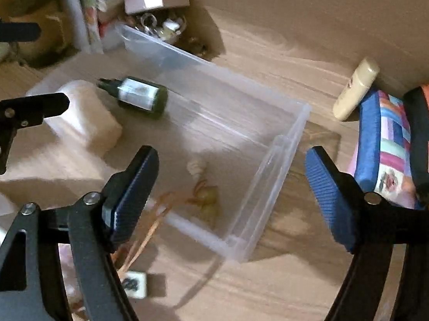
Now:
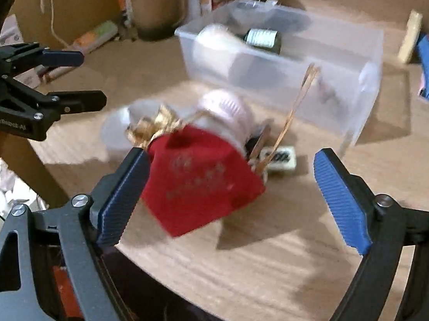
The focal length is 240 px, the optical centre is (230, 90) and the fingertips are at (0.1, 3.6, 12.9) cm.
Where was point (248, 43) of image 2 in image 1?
[121, 101]
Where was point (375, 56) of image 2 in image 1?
[289, 137]
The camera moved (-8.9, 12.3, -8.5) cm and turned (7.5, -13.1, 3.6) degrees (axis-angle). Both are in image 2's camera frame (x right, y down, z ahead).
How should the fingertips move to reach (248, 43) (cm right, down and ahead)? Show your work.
Match in image 1: (121, 101)
Lens distortion: small
With the camera's turn undone = (121, 101) rotated by (-7.5, 13.1, -3.6) degrees = (183, 136)
Parallax in y = 136 − 43 = 93 px
Pixels from centre = 136 − 90 = 46 px
Depth = (focal length × move down − pixels from centre × move ahead) ÷ parallax = (240 × 12.3 − 46 × (-8.5)) ÷ 93 = (2952 − (-391)) ÷ 93 = 3343 ÷ 93 = 35.9 cm
Right of the camera ≈ 2.8 cm
Down from the camera ≈ -7.2 cm
Offset = (right, down, depth) − fingertips = (2.8, -7.2, 35.9) − (0.1, 3.6, 12.9) = (2.7, -10.8, 23.0) cm
Between the fingers? no
